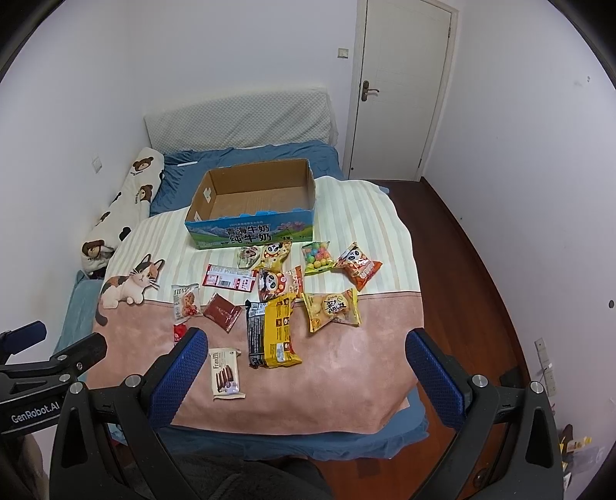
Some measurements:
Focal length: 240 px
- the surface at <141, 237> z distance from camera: 627 millimeters.
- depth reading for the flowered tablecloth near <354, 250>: Not in view.
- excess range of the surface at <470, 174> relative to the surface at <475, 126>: 221 millimeters.
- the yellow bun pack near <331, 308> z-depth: 468 millimeters.
